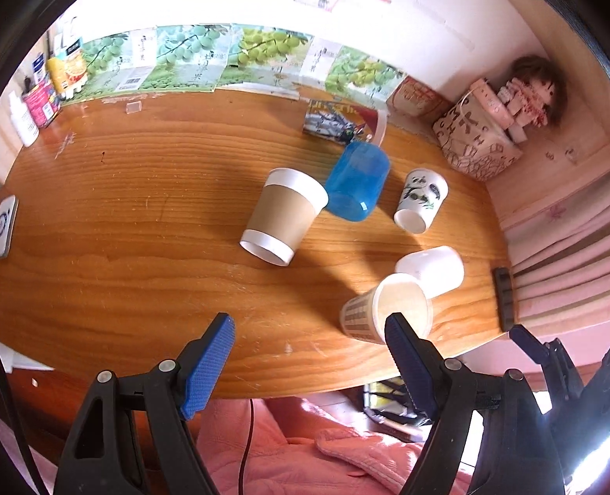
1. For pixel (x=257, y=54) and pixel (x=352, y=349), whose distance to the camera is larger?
Pixel (x=257, y=54) is more distant.
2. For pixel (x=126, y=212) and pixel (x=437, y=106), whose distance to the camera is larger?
Pixel (x=437, y=106) is more distant.
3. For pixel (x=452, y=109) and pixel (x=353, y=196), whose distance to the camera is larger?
Pixel (x=452, y=109) is more distant.
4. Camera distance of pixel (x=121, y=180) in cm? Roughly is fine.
23 cm.
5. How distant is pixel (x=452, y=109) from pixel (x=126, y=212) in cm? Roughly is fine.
Close to 67 cm.
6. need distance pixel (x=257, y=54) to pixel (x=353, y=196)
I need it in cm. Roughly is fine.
That's roughly 36 cm.
